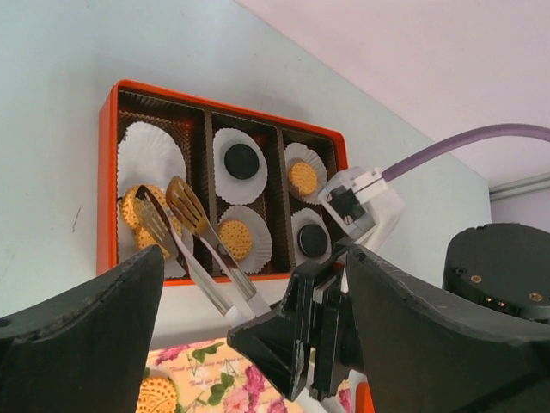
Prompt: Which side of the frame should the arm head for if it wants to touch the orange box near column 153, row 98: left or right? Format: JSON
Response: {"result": "left"}

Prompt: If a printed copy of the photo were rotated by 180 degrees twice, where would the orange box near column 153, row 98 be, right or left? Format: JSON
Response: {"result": "left"}

